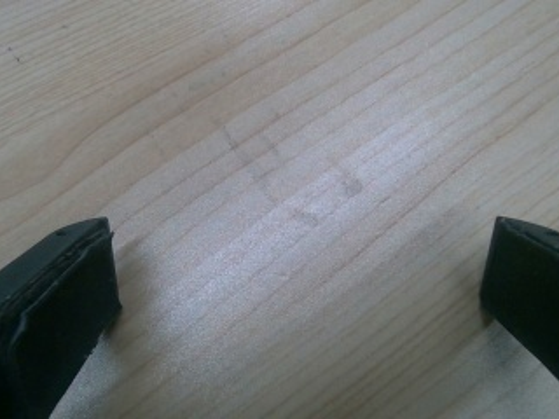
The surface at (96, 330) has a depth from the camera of 7.7 centimeters.
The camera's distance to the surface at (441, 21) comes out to 13.2 centimeters.
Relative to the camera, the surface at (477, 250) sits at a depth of 10.6 centimeters.
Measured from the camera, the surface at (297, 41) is 12.6 centimeters away.
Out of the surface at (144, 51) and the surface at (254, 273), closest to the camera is the surface at (254, 273).
